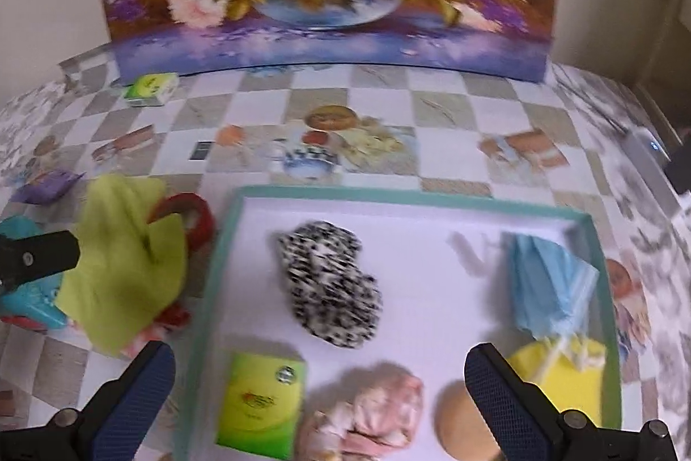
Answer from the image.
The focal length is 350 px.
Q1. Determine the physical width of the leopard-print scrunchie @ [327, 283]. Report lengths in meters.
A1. about 0.054m

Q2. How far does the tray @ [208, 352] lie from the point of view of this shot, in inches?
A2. about 9.0in

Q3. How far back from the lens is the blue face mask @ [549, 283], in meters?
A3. about 0.192m

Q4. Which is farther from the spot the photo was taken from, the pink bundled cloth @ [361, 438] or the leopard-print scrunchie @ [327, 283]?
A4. the leopard-print scrunchie

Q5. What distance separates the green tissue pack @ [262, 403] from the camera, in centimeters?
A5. about 19.1cm

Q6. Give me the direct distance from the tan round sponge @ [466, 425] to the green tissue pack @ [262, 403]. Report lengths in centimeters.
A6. about 12.7cm

